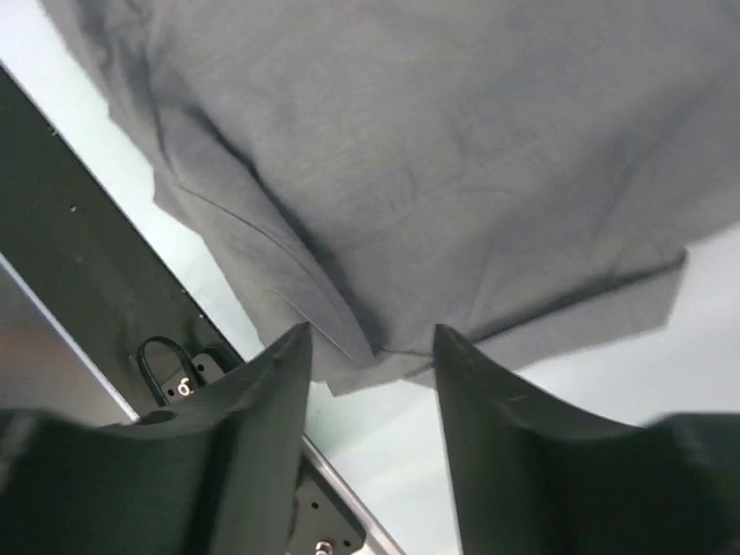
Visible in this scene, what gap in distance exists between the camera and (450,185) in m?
0.26

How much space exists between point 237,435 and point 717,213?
0.26 meters

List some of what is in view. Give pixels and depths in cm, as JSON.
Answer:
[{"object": "grey cloth", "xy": [439, 150], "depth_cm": 26.1}]

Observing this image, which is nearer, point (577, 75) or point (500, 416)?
point (500, 416)

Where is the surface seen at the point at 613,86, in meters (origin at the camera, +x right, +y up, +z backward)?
(0.125, 0.102, -0.235)

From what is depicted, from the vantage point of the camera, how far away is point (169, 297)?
350mm

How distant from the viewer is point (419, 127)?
262 mm

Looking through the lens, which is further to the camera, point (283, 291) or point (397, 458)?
point (397, 458)

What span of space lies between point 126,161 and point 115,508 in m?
0.34

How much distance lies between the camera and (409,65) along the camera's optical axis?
0.26 m

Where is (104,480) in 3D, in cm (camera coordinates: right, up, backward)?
(-2.6, -1.9, -4.3)

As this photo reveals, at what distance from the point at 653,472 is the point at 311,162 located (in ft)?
0.90

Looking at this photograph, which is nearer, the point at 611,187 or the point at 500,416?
the point at 500,416

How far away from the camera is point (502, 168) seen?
0.26 m

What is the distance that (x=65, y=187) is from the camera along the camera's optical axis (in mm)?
349

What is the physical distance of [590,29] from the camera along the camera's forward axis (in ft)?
0.76

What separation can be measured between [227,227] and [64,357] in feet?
0.78

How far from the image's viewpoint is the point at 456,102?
255 mm
